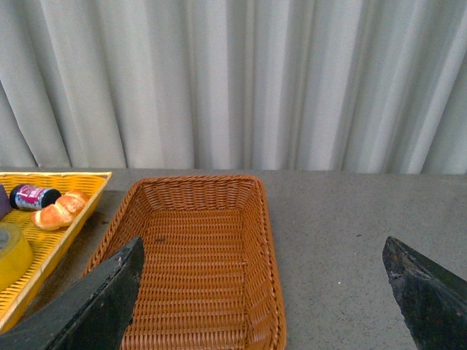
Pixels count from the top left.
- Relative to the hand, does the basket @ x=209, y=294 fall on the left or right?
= left
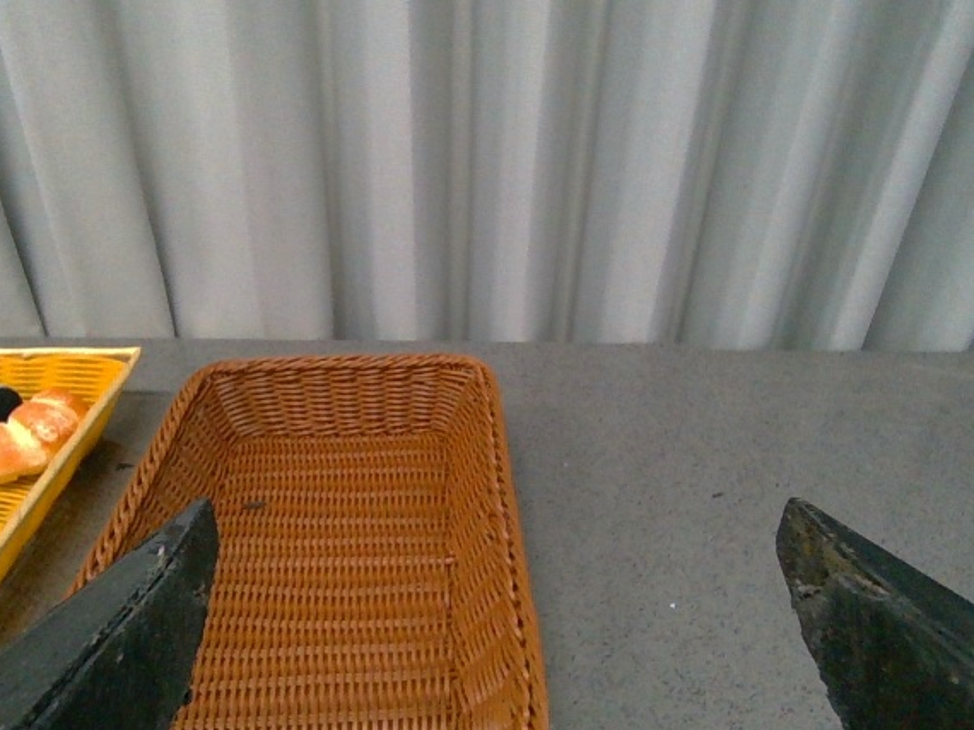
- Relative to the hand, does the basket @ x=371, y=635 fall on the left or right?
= left
